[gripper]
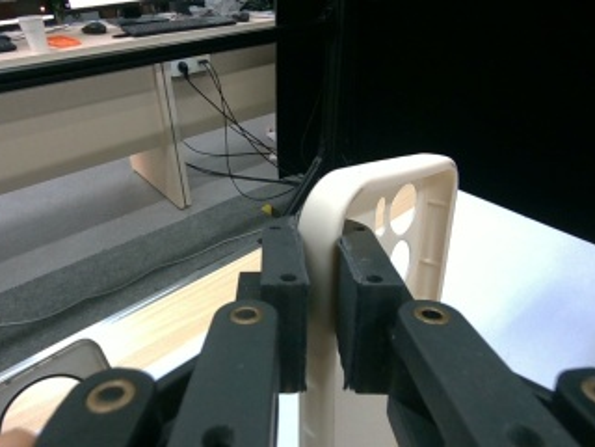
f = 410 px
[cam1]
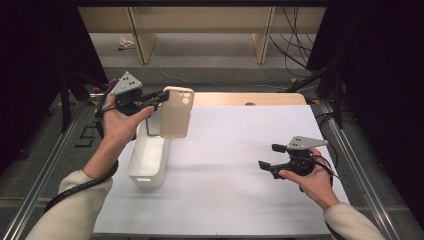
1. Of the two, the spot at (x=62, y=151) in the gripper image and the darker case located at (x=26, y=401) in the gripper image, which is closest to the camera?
the darker case located at (x=26, y=401) in the gripper image
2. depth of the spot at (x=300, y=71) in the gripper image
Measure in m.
1.48m
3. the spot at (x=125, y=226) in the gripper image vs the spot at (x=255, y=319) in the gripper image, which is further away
the spot at (x=125, y=226) in the gripper image
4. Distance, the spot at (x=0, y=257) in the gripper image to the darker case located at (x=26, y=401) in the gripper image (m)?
1.76m
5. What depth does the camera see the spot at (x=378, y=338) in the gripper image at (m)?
0.08m
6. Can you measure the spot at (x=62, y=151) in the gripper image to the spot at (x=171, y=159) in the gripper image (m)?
0.44m
